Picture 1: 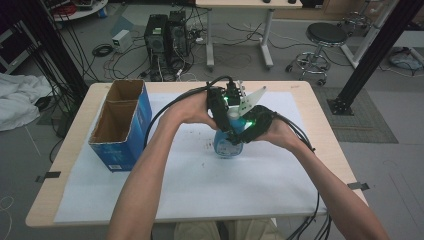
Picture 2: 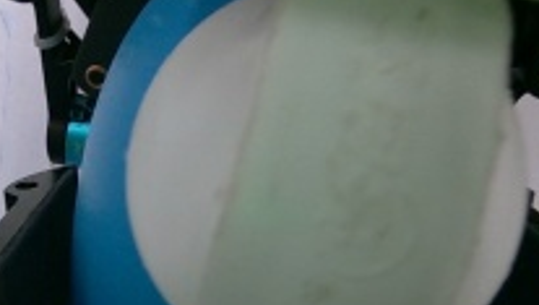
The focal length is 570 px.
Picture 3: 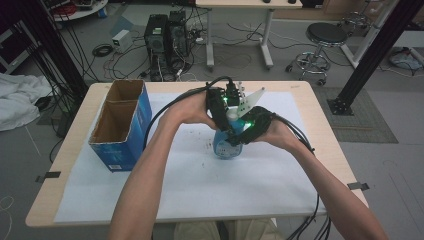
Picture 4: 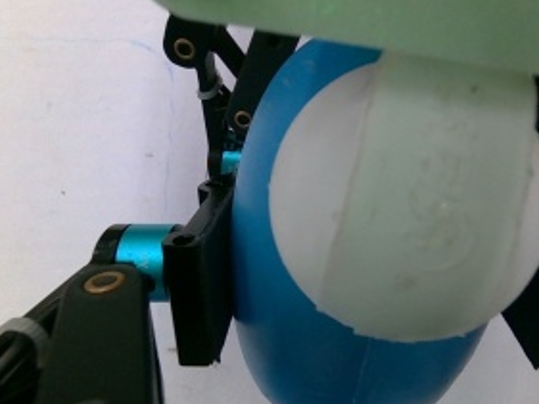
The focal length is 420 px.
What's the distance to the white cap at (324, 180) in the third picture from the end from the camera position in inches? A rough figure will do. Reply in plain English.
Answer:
Its depth is about 2 in.
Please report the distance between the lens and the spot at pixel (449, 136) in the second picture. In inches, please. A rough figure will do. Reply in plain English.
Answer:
It's about 3 in away.
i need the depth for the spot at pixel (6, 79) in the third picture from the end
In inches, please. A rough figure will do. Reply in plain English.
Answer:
The camera is 10 in from the spot at pixel (6, 79) in the third picture from the end.
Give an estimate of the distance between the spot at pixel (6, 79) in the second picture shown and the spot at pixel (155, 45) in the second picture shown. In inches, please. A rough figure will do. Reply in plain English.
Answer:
~9 in
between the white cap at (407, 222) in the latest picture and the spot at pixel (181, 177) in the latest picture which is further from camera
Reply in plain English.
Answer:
The spot at pixel (181, 177) in the latest picture is farther.
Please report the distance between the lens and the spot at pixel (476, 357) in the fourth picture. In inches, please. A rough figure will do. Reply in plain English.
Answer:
Maybe 10 in.
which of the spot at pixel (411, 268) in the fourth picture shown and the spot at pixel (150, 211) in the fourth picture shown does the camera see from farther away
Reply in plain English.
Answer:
the spot at pixel (150, 211) in the fourth picture shown
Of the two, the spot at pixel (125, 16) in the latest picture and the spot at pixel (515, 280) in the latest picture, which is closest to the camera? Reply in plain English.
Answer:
The spot at pixel (515, 280) in the latest picture is in front.
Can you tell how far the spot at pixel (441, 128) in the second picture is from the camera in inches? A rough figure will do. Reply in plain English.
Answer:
Close to 3 in.
